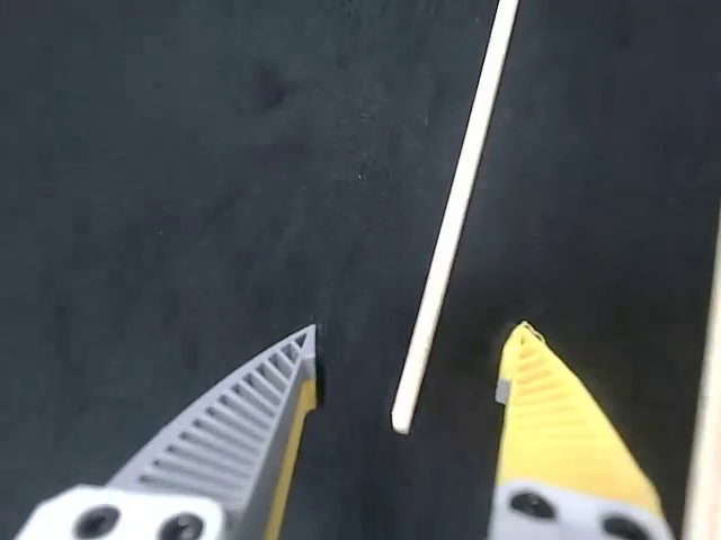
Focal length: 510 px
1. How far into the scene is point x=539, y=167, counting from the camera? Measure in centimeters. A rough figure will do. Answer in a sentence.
Point x=539, y=167 is at a depth of 18 cm.
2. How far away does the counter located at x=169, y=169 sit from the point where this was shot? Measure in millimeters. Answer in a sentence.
The distance from the camera to the counter located at x=169, y=169 is 188 mm.
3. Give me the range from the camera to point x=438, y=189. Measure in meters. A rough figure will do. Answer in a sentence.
Point x=438, y=189 appears at a camera distance of 0.18 m.
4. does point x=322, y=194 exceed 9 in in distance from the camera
no
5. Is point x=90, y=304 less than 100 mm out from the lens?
no
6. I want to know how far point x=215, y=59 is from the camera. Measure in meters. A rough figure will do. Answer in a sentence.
Looking through the camera, point x=215, y=59 is about 0.19 m away.
